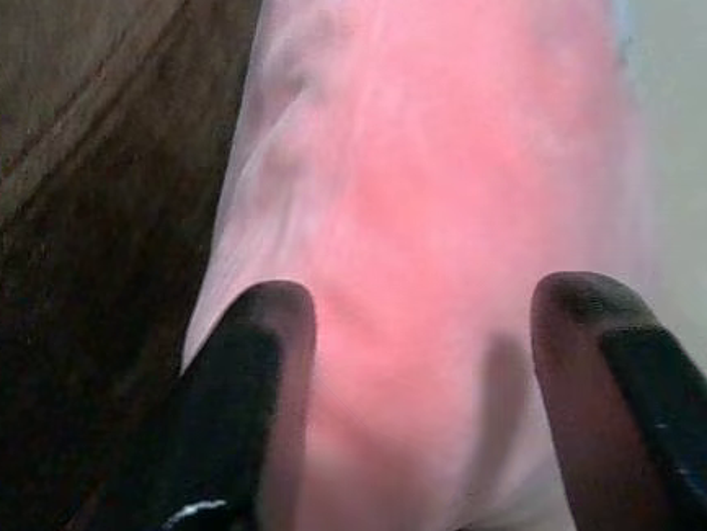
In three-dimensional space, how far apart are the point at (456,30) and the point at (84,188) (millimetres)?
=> 101
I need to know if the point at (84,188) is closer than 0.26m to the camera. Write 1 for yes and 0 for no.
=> 1
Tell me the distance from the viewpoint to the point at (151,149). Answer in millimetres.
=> 176
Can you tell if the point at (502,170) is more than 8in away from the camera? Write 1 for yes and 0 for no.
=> 0
